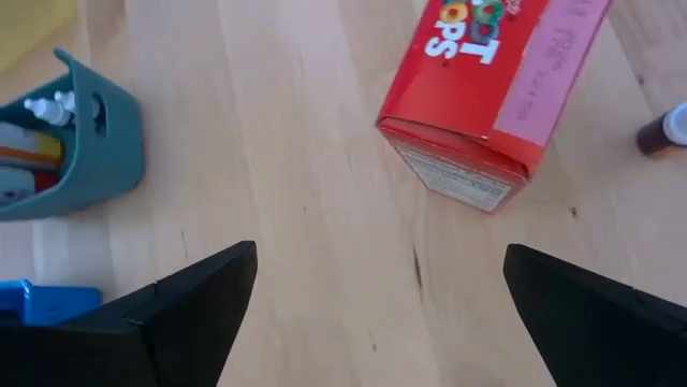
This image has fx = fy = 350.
> How do I reposition the tool tip sideways and up or down so it's aimed at the red carton at <492, 62>?
A) right: 1 in, down: 2 in B) left: 1 in, down: 2 in C) left: 1 in, up: 2 in D) right: 1 in, up: 2 in
D
